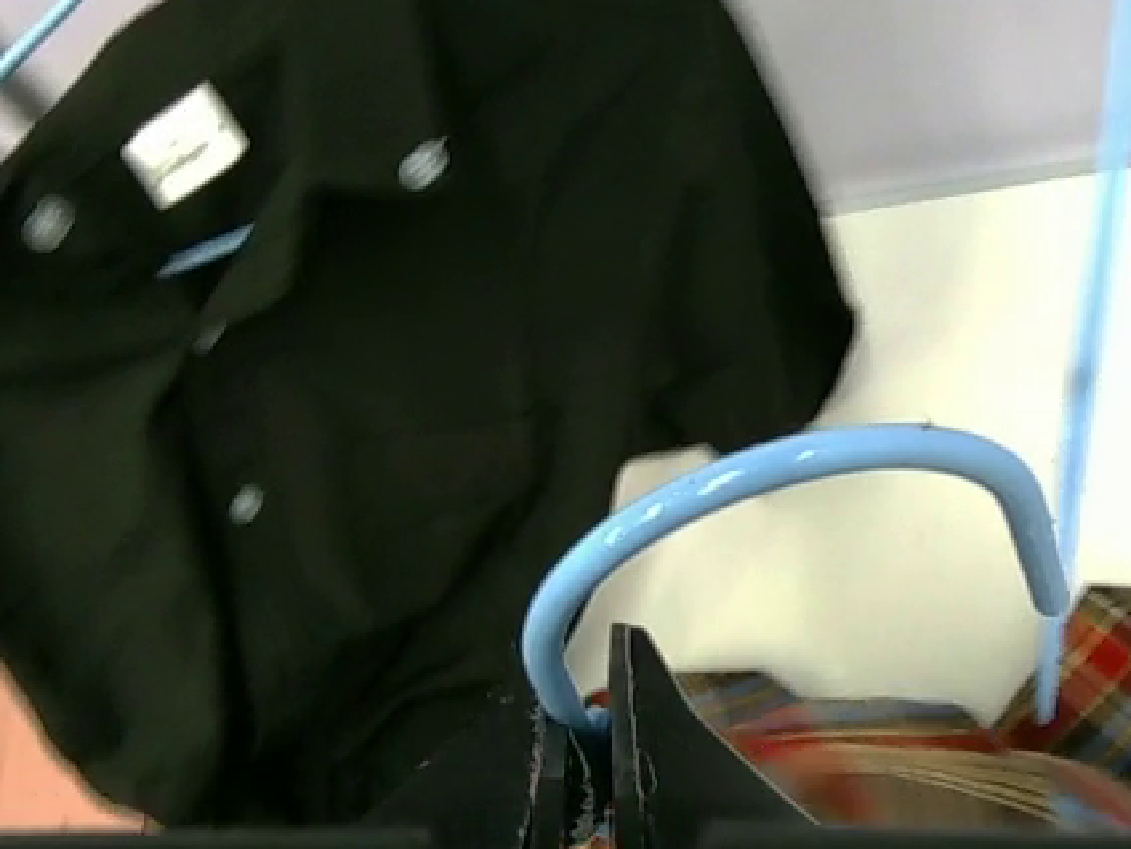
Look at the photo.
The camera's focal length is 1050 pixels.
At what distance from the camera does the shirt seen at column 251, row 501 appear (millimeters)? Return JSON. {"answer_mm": 450}
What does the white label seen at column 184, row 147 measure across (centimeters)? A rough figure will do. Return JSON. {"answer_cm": 4}
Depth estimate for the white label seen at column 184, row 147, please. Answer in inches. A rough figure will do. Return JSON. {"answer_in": 14}
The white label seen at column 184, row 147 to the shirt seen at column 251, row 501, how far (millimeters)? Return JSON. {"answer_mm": 150}
